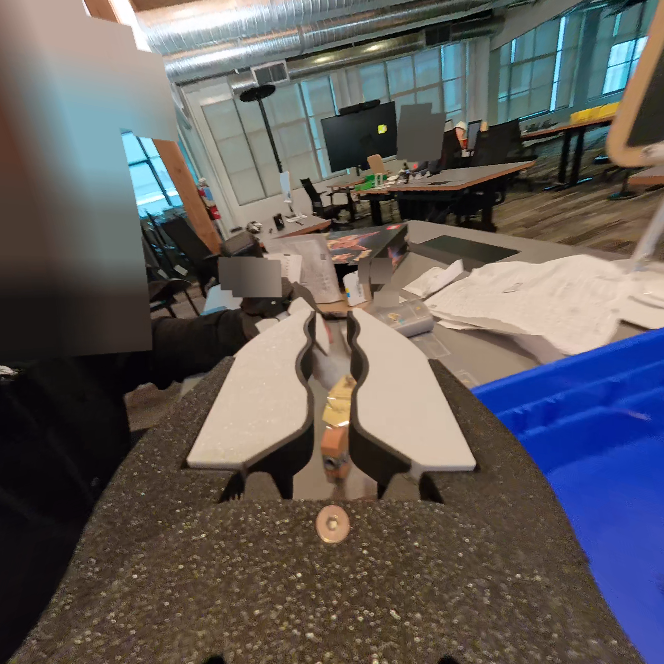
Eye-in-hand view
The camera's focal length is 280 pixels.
Identify the one closer to the camera: the model near column 335, row 413 or the lego box near column 366, row 244. Answer: model
Between the surface at column 639, row 343 and the surface at column 316, row 231, how much farther out is the latter, in centimeters? Number only. Answer: 193.3
Please give distance of the model near column 335, row 413 from the surface at column 176, row 38. Measure in centimeters. Number only. Answer: 533.6
